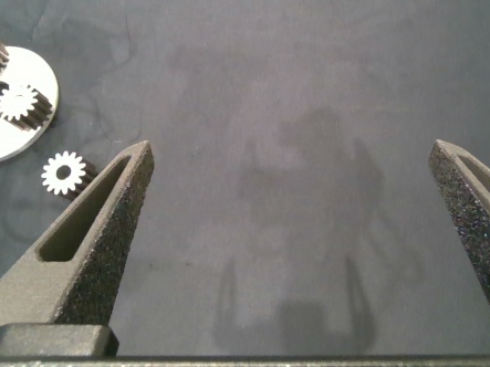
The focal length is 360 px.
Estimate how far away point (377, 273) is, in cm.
31.0
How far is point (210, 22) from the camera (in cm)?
40.5
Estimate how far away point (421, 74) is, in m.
0.368
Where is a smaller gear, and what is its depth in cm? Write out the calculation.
Position in the image: (70, 171)
Edges: (54, 192), (80, 155)
Span in pixels = sqrt((80 - 54)^2 + (192 - 155)^2) = 45 px
True span: about 4.0 cm
Depth = focal length * true span / span in pixels = 360 * 4.0 / 45 = 32.0 cm
